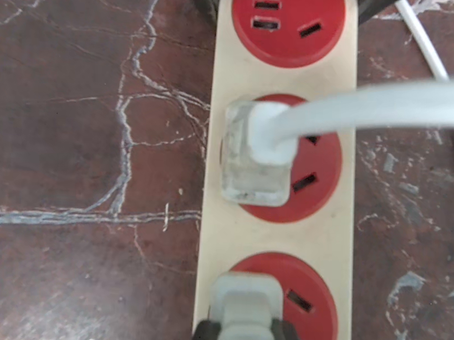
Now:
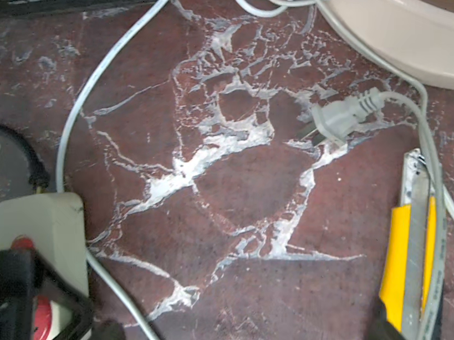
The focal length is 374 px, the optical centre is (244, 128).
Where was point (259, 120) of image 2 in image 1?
out of view
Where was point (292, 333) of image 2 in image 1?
out of view
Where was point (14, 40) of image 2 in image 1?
out of view
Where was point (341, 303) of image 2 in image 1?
out of view
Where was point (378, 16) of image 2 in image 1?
out of view
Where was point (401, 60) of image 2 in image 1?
out of view
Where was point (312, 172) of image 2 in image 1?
out of view
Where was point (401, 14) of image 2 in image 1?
out of view
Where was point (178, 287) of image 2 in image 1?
out of view
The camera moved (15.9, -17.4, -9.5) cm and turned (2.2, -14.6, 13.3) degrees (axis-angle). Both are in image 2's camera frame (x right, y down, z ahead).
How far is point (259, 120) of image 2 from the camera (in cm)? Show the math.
Same point in image 1: out of view, so can't triangulate
Estimated depth: about 24.8 cm
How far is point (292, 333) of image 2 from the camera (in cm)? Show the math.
Same point in image 1: out of view, so can't triangulate
Estimated depth: about 22.2 cm
